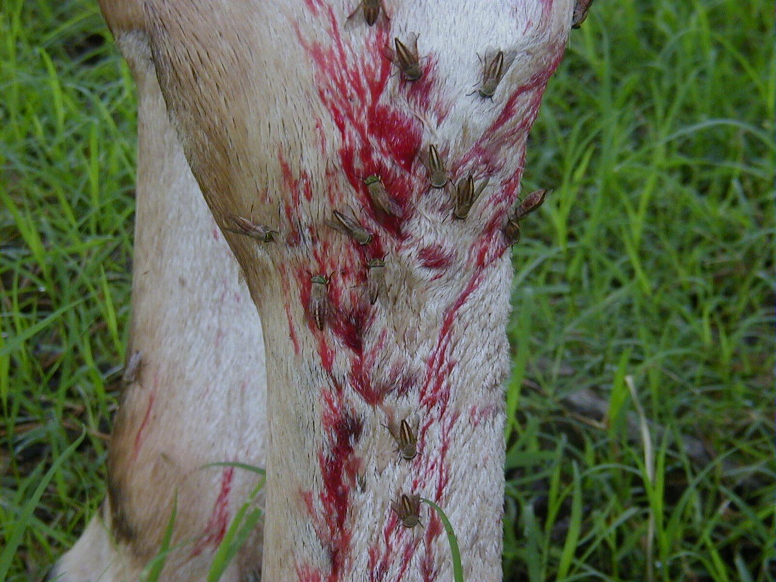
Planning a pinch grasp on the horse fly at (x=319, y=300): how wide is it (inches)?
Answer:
0.2 inches
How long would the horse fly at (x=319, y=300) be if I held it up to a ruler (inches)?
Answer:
0.6 inches
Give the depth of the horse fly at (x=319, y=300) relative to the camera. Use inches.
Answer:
16.9 inches
